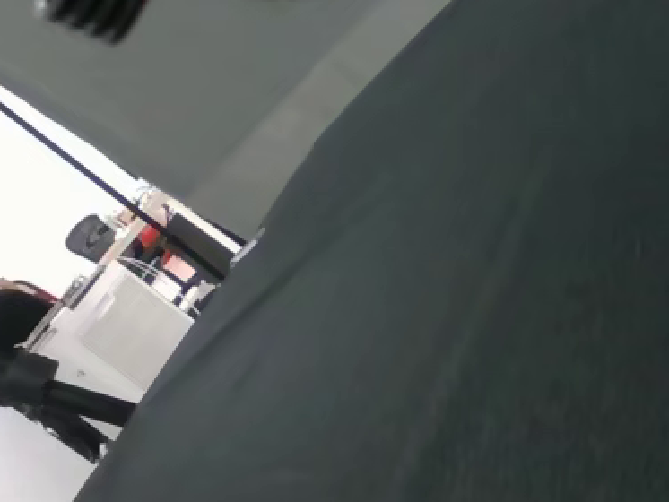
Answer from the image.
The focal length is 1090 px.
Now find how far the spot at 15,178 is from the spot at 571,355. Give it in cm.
606.0 centimeters
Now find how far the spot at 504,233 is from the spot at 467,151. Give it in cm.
12.2 centimeters
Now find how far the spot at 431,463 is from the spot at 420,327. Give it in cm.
8.5 centimeters
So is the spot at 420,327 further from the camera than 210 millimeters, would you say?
yes
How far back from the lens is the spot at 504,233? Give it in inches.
13.0 inches
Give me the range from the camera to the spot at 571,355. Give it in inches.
9.2 inches
